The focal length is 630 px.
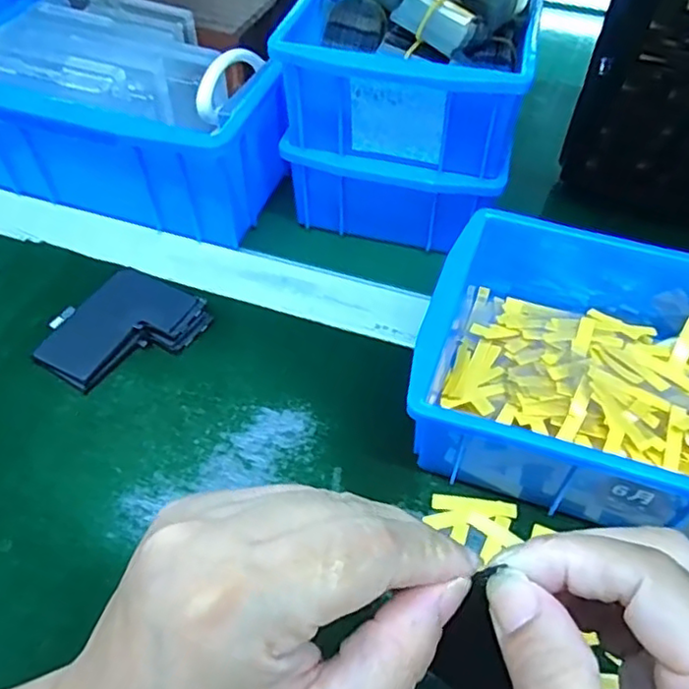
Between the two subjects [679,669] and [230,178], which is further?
[230,178]

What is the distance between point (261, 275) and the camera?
0.392 metres

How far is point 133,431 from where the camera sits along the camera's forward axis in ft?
1.064

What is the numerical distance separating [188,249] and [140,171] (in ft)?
0.182

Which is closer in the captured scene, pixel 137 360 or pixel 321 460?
pixel 321 460

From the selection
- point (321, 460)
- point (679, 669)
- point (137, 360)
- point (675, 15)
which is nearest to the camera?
point (679, 669)

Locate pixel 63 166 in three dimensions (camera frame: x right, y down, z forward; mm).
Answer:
(-175, -111, 404)

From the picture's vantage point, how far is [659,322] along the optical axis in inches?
13.31

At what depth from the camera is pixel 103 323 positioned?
35.6cm

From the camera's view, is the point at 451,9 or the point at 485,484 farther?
the point at 451,9

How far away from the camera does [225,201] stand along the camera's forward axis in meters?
0.380

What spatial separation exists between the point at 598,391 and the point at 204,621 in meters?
0.230

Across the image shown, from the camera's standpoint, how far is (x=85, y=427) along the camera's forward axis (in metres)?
0.324

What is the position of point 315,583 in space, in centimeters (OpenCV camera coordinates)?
(-0.6, 5.2, 13.6)

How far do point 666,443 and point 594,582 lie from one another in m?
0.158

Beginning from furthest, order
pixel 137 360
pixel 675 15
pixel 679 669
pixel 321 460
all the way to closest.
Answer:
pixel 137 360
pixel 321 460
pixel 675 15
pixel 679 669

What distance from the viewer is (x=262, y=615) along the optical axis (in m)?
0.131

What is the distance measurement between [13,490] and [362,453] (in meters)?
0.167

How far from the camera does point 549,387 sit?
11.91 inches

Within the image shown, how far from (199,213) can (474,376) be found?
0.652 ft

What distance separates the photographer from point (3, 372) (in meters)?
0.346

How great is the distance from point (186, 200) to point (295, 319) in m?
0.102

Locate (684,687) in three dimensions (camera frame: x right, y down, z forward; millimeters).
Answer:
(76, 77, 137)
